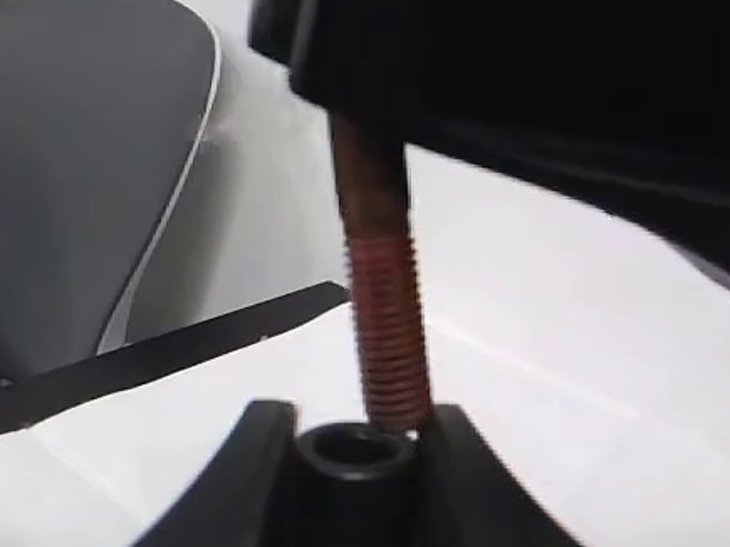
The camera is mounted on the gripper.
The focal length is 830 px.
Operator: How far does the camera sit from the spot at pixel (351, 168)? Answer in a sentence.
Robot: The distance between the camera and the spot at pixel (351, 168) comes out to 9.7 cm.
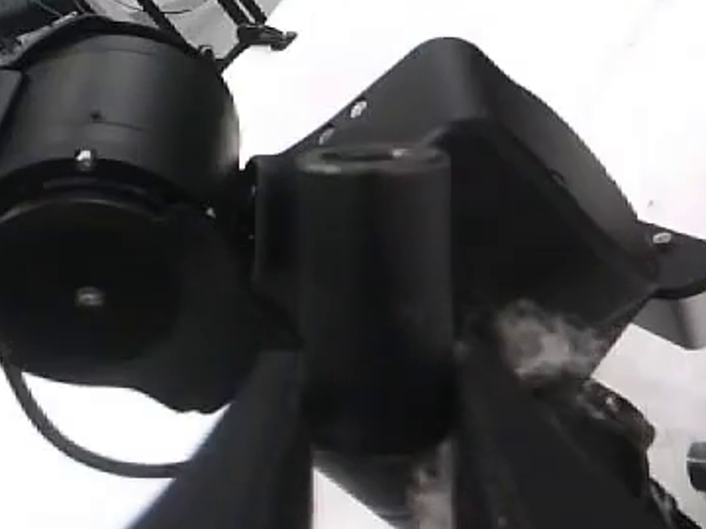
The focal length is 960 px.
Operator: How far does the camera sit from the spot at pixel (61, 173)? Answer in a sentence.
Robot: The distance between the camera and the spot at pixel (61, 173) comes out to 22.1 cm.
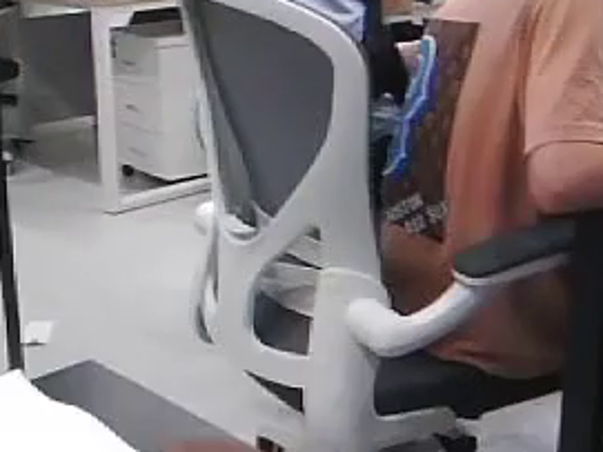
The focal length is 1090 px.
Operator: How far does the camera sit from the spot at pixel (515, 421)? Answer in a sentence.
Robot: The distance between the camera and the spot at pixel (515, 421) comes out to 220.6 cm.
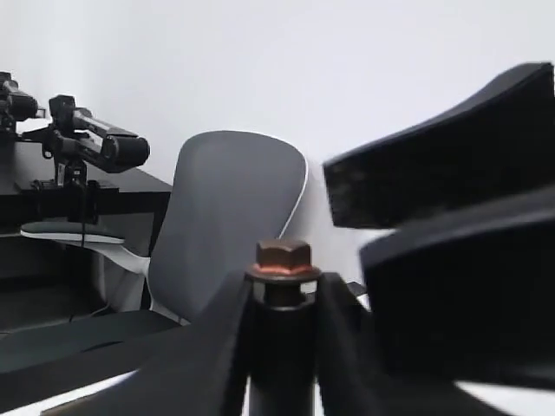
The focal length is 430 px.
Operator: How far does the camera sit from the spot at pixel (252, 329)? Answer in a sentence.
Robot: The distance between the camera and the spot at pixel (252, 329) comes out to 10.9 cm.
